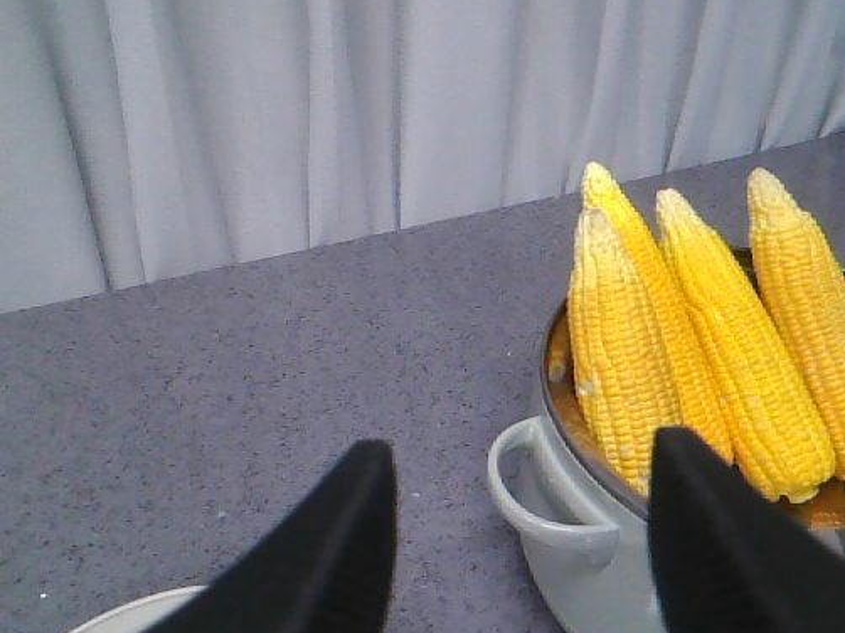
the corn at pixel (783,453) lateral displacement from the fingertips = 14.2 centimetres to the right
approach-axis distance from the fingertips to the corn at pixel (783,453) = 27.1 centimetres
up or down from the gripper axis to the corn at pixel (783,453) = down
